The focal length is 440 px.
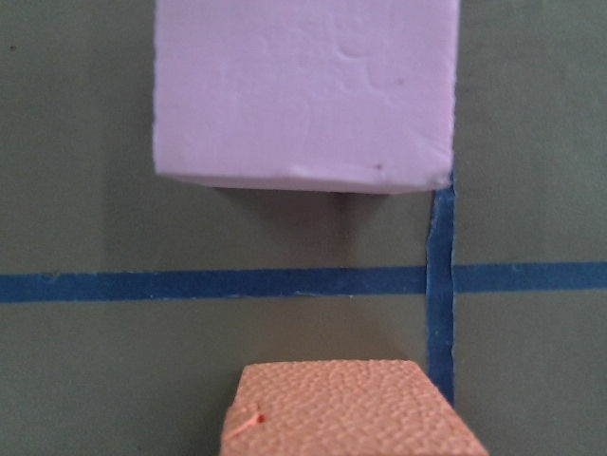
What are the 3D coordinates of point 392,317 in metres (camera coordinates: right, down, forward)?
(0.031, 0.031, 0.154)

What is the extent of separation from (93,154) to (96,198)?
1.5 centimetres

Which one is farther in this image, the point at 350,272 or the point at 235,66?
the point at 350,272

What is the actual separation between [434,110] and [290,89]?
0.030 m

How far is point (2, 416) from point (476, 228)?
0.584 ft

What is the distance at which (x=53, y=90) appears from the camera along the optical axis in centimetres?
14.7

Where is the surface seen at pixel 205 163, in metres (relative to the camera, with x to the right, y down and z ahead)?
(-0.020, -0.014, 0.091)

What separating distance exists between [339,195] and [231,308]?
2.12 inches

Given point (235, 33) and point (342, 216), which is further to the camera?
point (342, 216)

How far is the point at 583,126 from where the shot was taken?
153mm

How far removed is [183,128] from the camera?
90mm

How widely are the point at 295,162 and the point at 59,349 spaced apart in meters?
0.116

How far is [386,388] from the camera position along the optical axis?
0.130 meters

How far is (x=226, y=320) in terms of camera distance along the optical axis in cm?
15.3

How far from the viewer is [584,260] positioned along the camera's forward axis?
0.155 meters

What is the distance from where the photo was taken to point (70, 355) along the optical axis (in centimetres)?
15.2

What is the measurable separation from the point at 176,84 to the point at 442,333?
119 millimetres

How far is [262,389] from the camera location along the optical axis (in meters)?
0.130

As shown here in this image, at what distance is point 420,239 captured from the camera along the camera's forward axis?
0.503 ft

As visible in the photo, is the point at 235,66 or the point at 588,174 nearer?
the point at 235,66

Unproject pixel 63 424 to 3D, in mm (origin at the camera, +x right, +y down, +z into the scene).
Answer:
(-84, 68, 153)
